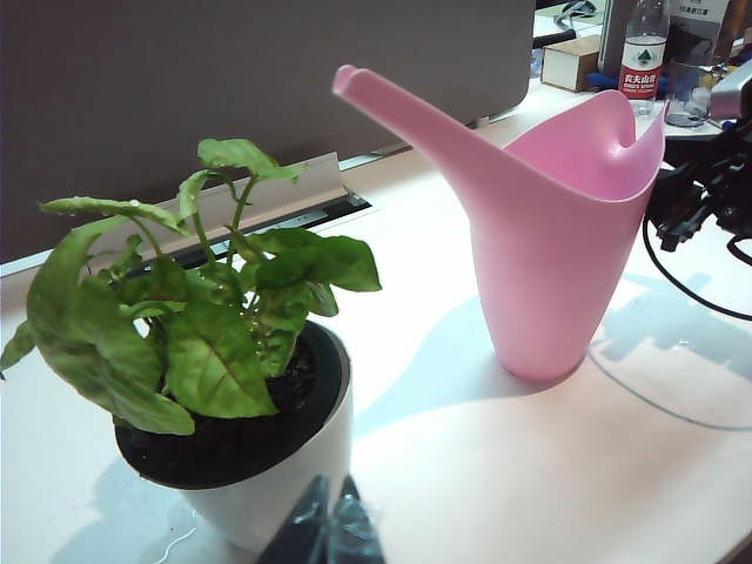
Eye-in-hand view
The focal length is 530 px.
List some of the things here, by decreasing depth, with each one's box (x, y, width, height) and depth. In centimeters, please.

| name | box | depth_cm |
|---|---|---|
| cardboard box | [542, 35, 58, 57] | 109.3 |
| clear glass cup | [665, 55, 61, 72] | 89.6 |
| plastic water bottle | [619, 0, 51, 115] | 88.9 |
| dark gray partition panel | [0, 0, 533, 262] | 63.0 |
| pink watering can | [333, 66, 331, 315] | 33.8 |
| potted green plant | [0, 139, 381, 412] | 21.9 |

